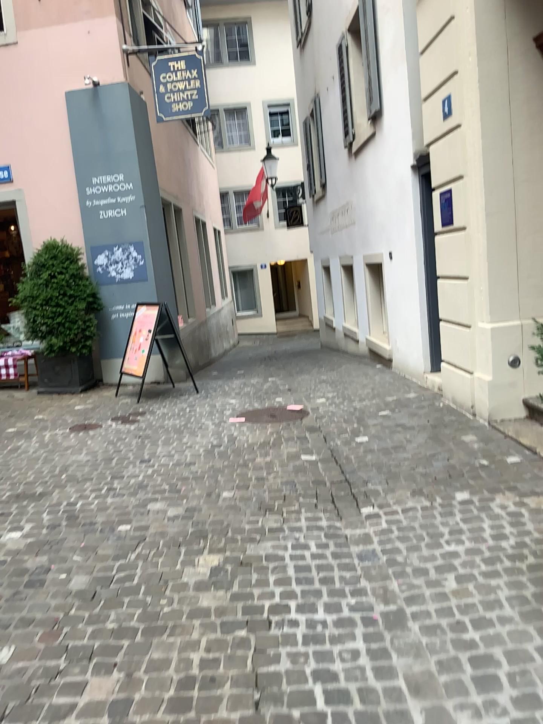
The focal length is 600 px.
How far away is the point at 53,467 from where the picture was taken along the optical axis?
177 inches

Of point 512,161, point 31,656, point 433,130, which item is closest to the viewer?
point 31,656

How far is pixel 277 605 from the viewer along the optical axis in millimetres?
2584

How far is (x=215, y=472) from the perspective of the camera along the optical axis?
423cm

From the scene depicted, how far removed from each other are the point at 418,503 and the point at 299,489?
764mm

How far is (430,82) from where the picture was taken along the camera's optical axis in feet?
15.6

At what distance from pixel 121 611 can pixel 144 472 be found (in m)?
1.73

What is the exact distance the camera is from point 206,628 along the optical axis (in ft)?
8.03

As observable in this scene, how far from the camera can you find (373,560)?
291 centimetres

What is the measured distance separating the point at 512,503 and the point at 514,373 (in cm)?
140

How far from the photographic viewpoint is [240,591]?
106 inches

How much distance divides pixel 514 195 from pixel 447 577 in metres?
2.83

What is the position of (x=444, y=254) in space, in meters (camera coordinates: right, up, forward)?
(1.43, 0.82, 4.97)

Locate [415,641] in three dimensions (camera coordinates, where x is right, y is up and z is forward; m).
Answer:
(0.56, -1.10, 2.30)

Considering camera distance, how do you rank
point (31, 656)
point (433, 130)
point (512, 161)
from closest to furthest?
point (31, 656) < point (512, 161) < point (433, 130)

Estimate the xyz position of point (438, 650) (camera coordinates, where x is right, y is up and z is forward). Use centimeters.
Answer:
(62, -110, 224)

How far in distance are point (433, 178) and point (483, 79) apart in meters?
0.88

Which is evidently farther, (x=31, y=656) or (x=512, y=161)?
(x=512, y=161)

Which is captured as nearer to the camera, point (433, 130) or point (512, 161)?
point (512, 161)

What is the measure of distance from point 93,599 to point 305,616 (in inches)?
37.7

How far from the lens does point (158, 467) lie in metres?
4.41

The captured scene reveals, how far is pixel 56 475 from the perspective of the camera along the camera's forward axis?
4.31m
